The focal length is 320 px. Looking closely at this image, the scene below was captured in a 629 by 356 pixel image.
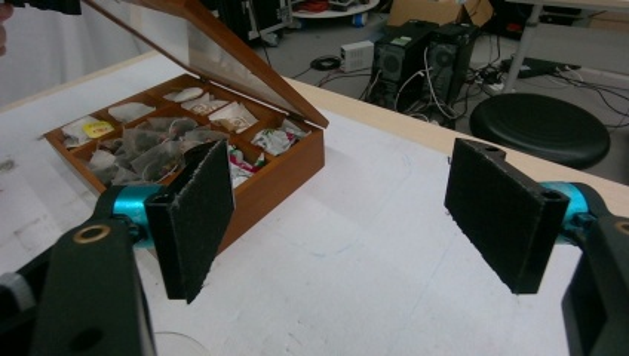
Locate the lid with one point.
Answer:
[223, 51]

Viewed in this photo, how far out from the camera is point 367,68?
2085 millimetres

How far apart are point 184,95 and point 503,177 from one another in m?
0.406

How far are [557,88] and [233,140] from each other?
2141 millimetres

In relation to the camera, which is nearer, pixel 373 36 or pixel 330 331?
pixel 330 331

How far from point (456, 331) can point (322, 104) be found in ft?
1.224

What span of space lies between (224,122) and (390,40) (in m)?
1.378

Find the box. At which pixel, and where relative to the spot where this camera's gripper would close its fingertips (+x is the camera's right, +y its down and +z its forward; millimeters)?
[267,174], offset (-52, -9, 188)

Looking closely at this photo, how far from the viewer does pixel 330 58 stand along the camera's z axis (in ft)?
7.334

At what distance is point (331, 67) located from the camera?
2.153 meters

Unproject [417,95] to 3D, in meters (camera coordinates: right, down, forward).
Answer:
(0.549, -0.434, 1.710)

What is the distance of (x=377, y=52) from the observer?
156.4 centimetres

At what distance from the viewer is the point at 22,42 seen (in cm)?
140.7

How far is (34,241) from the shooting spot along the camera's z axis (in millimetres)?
319

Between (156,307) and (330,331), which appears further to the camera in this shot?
(156,307)

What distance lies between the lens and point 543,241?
74mm

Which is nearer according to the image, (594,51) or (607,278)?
(607,278)

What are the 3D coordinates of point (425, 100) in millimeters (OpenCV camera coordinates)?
(582, -407, 1693)

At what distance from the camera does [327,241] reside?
0.983ft
